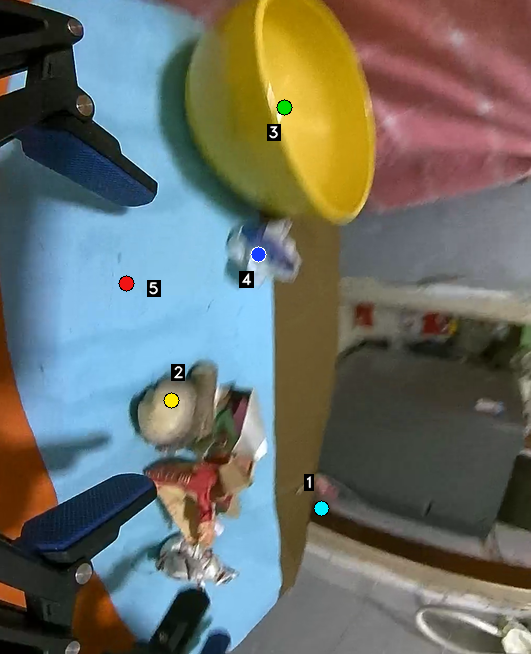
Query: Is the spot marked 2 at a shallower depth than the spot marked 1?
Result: Yes.
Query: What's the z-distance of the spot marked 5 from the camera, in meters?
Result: Around 0.128 m.
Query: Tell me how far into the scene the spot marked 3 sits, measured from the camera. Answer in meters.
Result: Around 0.181 m.
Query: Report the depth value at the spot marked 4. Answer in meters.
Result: Around 0.159 m.
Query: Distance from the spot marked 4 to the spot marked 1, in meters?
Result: Around 0.975 m.
